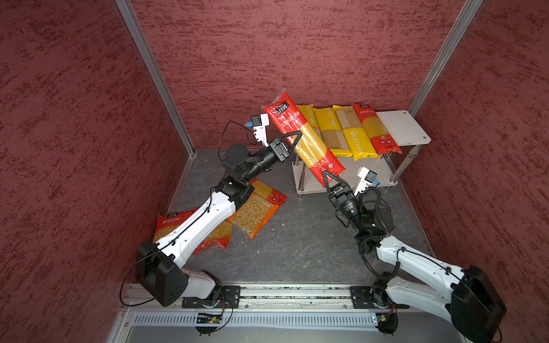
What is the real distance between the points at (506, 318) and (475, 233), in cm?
24.5
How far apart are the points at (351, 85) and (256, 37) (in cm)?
46.1
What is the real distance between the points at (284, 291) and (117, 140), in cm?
80.1
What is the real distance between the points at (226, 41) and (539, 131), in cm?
100.7
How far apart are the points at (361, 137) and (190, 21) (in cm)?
76.1
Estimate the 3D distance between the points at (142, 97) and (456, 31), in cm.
123.3
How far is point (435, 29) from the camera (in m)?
0.787
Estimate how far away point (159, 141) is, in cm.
95.4
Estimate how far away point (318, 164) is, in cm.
61.2
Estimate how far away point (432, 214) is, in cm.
92.1
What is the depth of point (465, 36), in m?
0.766
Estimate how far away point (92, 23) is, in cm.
61.5
